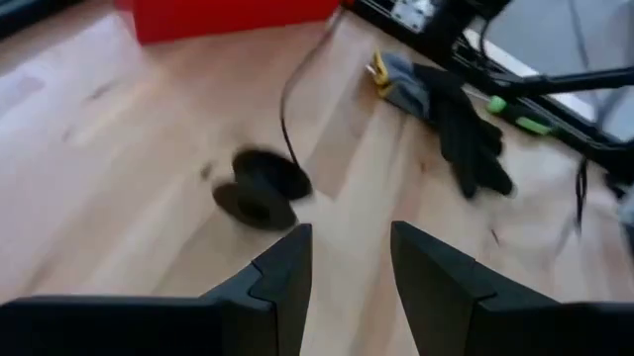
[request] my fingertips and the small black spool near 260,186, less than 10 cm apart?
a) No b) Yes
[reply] a) No
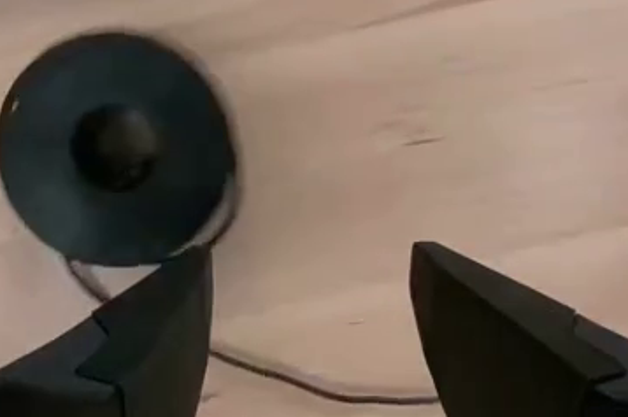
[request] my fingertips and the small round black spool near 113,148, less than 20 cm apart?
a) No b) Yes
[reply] b) Yes
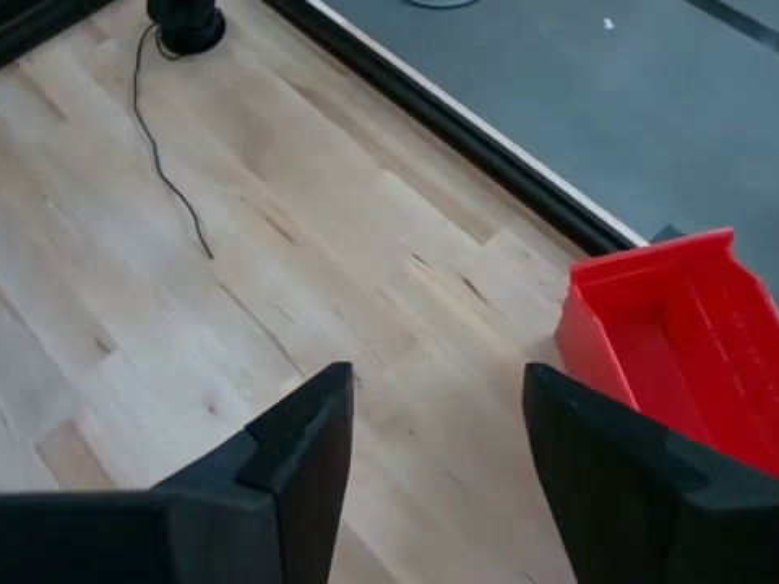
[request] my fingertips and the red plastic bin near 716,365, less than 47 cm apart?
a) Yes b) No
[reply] a) Yes
